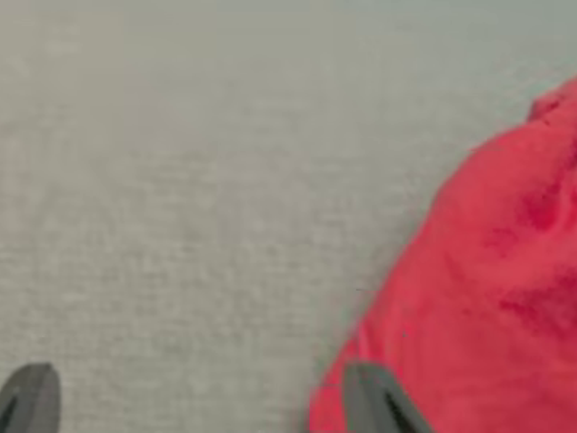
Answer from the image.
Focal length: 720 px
Comparing pixel (340, 71) and pixel (281, 349), the smaller distance from the camera belongs to pixel (281, 349).
The distance of pixel (539, 279) from pixel (221, 363) is about 9.5 cm.
Straight-line distance, pixel (486, 79) to pixel (281, 349): 20.2 cm.
Looking through the camera, pixel (54, 169) is about 21.6 cm away.
Between pixel (539, 279) and pixel (221, 363), the one that lies farther from the camera is pixel (539, 279).
The camera depth at pixel (480, 307) is 19.9 cm.
The distance from the camera to pixel (486, 79) is 33.8 cm.
The direct distance between pixel (340, 71) and pixel (54, 169) works out to 14.0 cm.
